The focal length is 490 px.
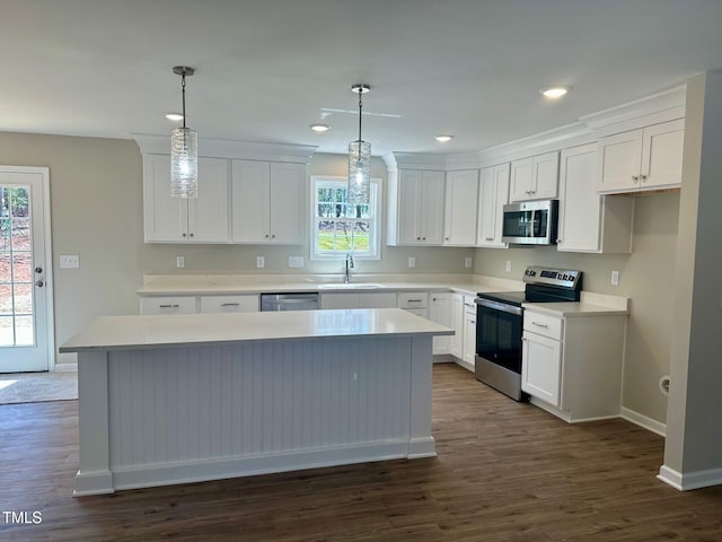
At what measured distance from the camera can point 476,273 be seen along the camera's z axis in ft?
19.8

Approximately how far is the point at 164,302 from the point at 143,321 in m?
1.59

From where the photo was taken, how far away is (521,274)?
514 centimetres

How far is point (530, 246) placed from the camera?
493cm

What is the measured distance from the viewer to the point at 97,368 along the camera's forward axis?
259cm

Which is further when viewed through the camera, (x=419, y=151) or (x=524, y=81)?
(x=419, y=151)

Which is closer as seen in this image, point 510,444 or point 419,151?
point 510,444

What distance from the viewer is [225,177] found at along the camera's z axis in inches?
196

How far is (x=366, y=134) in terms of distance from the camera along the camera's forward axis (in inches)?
178

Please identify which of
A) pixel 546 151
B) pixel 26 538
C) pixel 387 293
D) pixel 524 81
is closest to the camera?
pixel 26 538

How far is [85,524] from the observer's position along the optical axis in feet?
7.72

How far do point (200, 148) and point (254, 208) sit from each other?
0.78m

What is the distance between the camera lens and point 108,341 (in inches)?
98.9

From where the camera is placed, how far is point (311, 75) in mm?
2855

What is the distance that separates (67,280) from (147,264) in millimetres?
768

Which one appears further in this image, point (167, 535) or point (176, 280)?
point (176, 280)

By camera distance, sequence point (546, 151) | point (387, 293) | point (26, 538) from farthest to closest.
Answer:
point (387, 293), point (546, 151), point (26, 538)

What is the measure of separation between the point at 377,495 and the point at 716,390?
6.81 feet

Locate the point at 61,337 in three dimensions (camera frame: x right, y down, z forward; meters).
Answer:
(-3.03, 0.67, 4.95)

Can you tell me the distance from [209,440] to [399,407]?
46.1 inches

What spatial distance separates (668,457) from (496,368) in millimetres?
1767

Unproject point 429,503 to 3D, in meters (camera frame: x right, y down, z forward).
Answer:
(0.37, 1.24, 2.62)

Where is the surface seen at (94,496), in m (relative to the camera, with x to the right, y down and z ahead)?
(-1.43, 1.20, 2.61)
